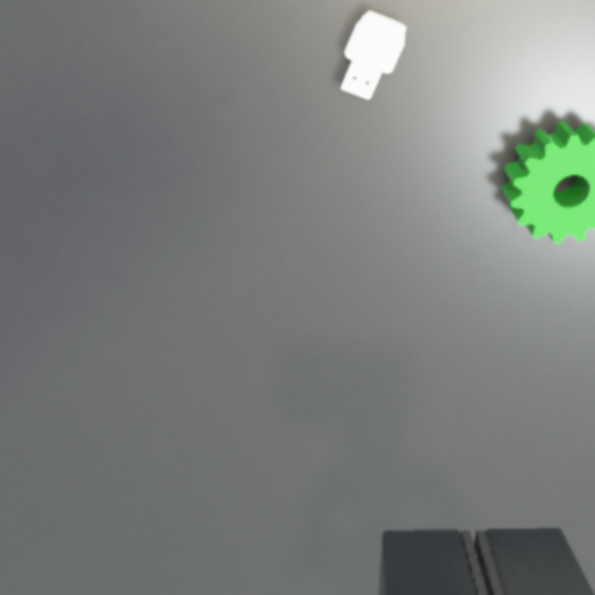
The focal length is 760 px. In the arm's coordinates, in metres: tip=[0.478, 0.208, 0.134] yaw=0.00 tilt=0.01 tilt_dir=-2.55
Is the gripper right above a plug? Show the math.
Plug: pixel (372, 52)
Going straight down, the gripper lands at: (344, 71)
Offset right in the picture ≈ 0.010 m
Offset up in the picture ≈ 0.009 m
Picture right, in the arm's axes = (cos(yaw), sin(yaw)) = (cos(0.00), sin(0.00)) = (1.000, 0.000)
Picture up, in the arm's axes = (-sin(yaw), cos(yaw)) = (0.000, 1.000)
Move = offset right × picture right + offset up × picture up = 0.010 × (1.000, 0.000) + 0.009 × (0.000, 1.000) = (0.010, 0.009) m
Target = tip + move = (0.478, 0.208) + (0.010, 0.009) = (0.488, 0.217) m
Distance to move = √(0.010² + 0.009²) = 0.013 m
Lined up (within 0.02 m)? 0.013 < 0.02, so yes
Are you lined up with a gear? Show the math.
Gear: pixel (578, 198)
Going straight down, the gripper lands at: (344, 71)
Offset right in the picture ≈ 0.094 m
Offset up in the picture ≈ -0.050 m
Picture right, in the arm's axes = (cos(yaw), sin(yaw)) = (cos(0.00), sin(0.00)) = (1.000, 0.000)
Picture up, in the arm's axes = (-sin(yaw), cos(yaw)) = (0.000, 1.000)
Move = offset right × picture right + offset up × picture up = 0.094 × (1.000, 0.000) + (-0.050) × (0.000, 1.000) = (0.094, -0.050) m
Target = tip + move = (0.478, 0.208) + (0.094, -0.050) = (0.572, 0.158) m
Distance to move = √(0.094² + (-0.050)²) = 0.106 m
Lined up (within 0.02 m)? 0.106 ≥ 0.02, so no
